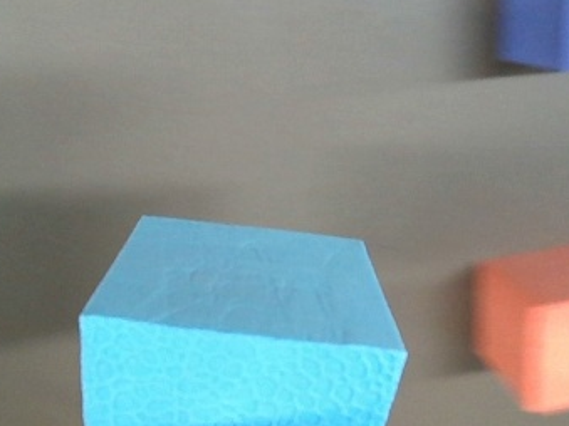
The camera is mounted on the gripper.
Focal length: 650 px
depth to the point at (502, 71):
32.3 centimeters.
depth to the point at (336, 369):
11.6 centimeters.
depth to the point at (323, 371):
11.6 centimeters.
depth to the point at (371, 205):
33.7 centimeters.
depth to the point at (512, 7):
30.1 centimeters.
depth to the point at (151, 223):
16.1 centimeters.
